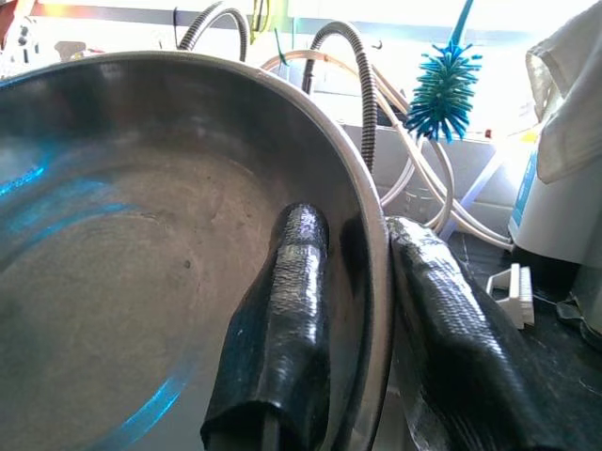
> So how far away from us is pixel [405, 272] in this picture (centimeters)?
The camera is 7.2 centimeters from pixel [405, 272].
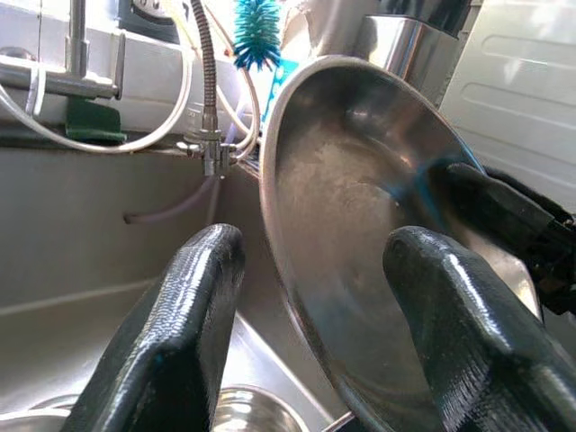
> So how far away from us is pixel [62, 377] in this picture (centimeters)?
The camera is 40.8 centimeters from pixel [62, 377].
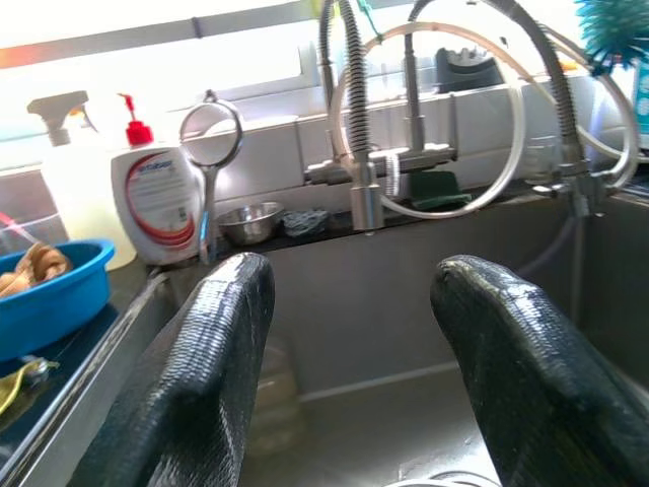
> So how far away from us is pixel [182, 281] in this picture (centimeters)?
The camera is 47.1 centimeters from pixel [182, 281].
